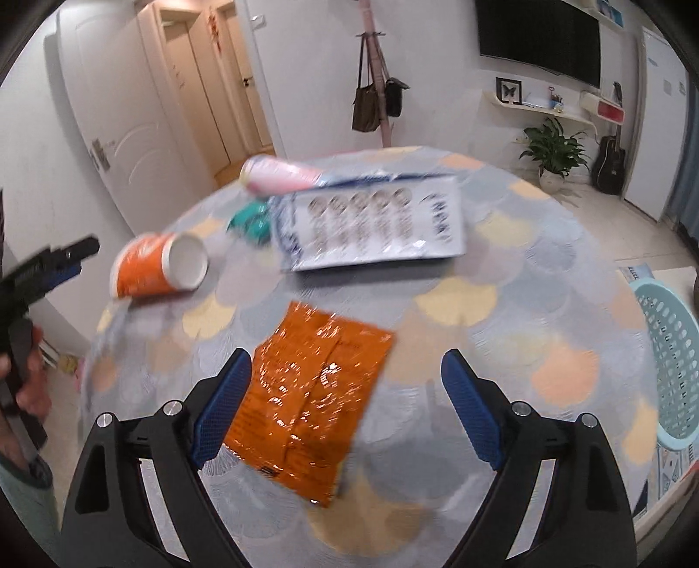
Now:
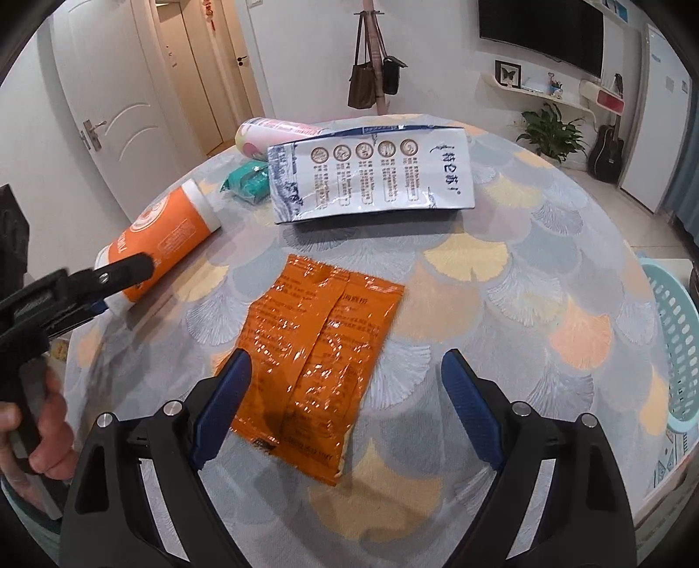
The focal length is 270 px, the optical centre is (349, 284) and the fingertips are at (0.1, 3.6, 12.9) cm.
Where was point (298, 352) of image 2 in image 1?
[299, 393]
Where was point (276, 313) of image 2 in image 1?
[279, 357]
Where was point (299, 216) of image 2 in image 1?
[299, 266]
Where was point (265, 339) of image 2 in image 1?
[269, 380]
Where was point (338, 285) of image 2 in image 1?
[335, 332]
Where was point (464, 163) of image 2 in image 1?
[454, 210]
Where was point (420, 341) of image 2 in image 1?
[409, 383]
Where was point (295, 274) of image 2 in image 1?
[296, 320]
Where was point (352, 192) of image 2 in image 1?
[349, 242]
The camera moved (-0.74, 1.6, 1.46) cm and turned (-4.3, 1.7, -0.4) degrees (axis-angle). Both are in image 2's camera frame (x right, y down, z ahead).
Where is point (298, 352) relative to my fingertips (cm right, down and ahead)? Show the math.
Same point in image 1: (299, 393)
Lens distortion: too large to triangulate
Depth by eye: about 12.8 cm
Right of the camera: about -2.5 cm
Down from the camera: about 3.4 cm
Offset = (right, down, depth) - fingertips = (-2.5, 3.4, 12.8) - (0.1, 3.6, 12.9) = (-2.6, -0.2, -0.1) cm
Between the fingers? maybe
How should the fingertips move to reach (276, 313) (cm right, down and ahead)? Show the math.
Same point in image 1: (279, 357)
Lens distortion: too large to triangulate
Depth by eye: about 14.3 cm
Right of the camera = (x - centre x) * depth / focal length = (276 - 349) * 14.3 / 270 = -3.9 cm
Down from the camera = (y - centre y) * depth / focal length = (313 - 284) * 14.3 / 270 = 1.5 cm
Offset = (right, down, depth) - fingertips = (-3.9, 1.5, 14.3) - (0.1, 3.6, 12.9) = (-4.0, -2.1, 1.4) cm
Between the fingers? no
